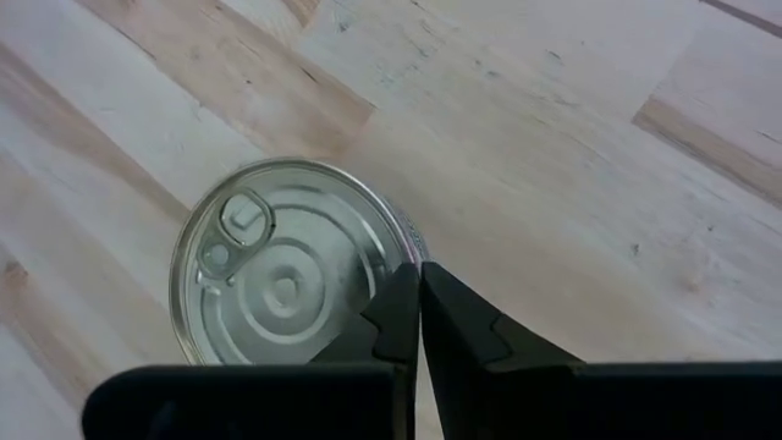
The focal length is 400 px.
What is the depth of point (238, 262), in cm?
13.4
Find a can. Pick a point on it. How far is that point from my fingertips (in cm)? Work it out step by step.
Where the fingertips would meet: at (427, 284), depth: about 10.9 cm
Can: at (295, 242), depth: about 13.2 cm
Forward = object depth - fingertip depth = 13.2 - 10.9 = 2.3 cm
Right of the fingertips: about -4.1 cm
Down from the fingertips: about -1.0 cm
Distance = sqrt(forward^2 + right^2 + down^2) = sqrt(2.3^2 + (-4.1)^2 + (-1.0)^2) = 4.8 cm
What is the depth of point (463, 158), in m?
0.15
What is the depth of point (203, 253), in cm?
13.5
